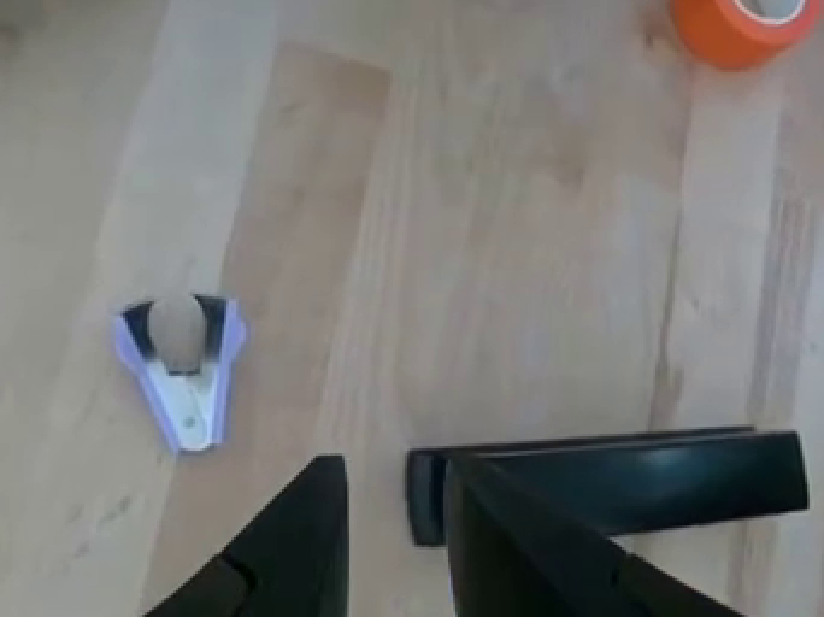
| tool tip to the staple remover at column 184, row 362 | 0.18 m. |
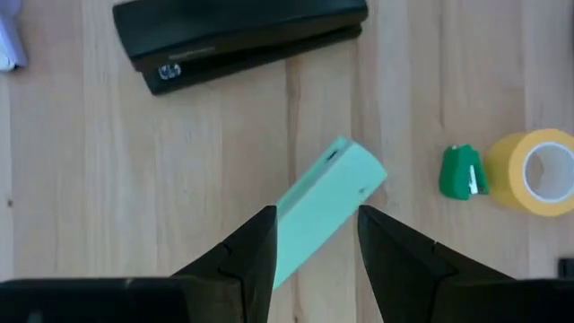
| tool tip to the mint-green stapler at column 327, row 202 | 0.05 m. |
